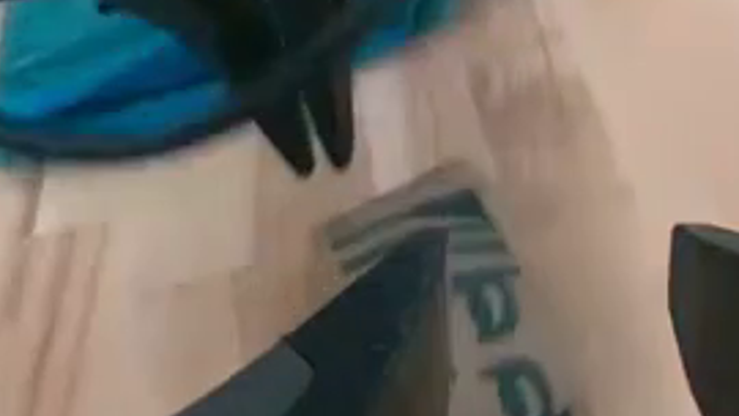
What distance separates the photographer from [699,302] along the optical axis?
0.095 m

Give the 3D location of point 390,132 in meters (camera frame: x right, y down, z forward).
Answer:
(0.009, -0.029, 0.341)

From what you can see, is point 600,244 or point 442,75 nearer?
point 600,244

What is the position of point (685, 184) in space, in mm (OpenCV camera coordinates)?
(108, -8, 294)

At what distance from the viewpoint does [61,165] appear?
0.374 m

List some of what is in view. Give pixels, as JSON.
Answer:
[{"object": "wrapper", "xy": [458, 324]}]

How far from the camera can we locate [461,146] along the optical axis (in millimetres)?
329

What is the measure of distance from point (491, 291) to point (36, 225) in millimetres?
188

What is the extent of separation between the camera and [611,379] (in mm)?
261

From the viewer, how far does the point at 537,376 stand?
0.247 m

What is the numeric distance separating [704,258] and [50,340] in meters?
0.271

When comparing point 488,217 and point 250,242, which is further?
point 250,242

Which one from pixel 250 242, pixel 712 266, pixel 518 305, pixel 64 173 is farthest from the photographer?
pixel 64 173

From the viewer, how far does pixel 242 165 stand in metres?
0.350

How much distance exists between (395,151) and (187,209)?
0.263ft

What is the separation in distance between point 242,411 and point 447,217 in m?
0.222

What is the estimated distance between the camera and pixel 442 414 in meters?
0.097

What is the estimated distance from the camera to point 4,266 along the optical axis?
0.347 meters
